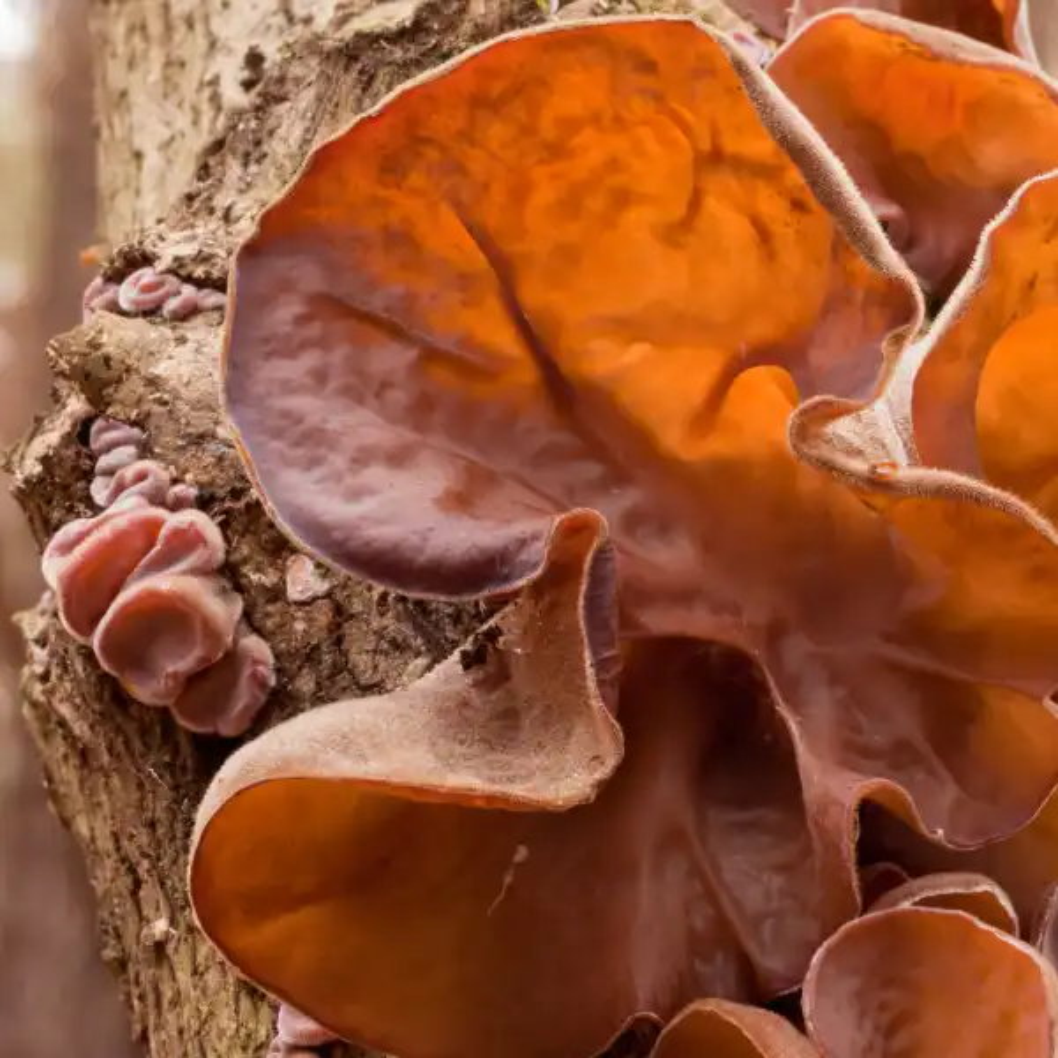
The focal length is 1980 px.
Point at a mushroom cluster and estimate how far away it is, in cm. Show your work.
Location: (156, 591)
Opposite edges: (92, 425), (230, 736)
Span in the image = √((230 − 92)² + (736 − 425)²) = 340 px
Actual span ≈ 2.9 cm
Distance = focal length × actual span ÷ span in the image = 1980 × 2.9 ÷ 340 = 16.9 cm
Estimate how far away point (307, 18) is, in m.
0.22
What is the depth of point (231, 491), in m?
0.18
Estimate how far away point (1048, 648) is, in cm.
14.8
